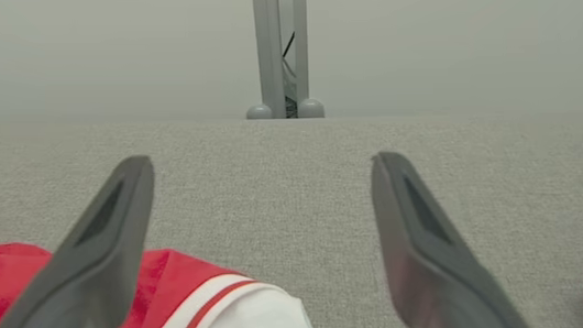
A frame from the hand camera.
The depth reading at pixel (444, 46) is 76.8 centimeters.
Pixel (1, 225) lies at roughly 37.0 centimeters from the camera.
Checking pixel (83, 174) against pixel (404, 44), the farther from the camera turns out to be pixel (404, 44).
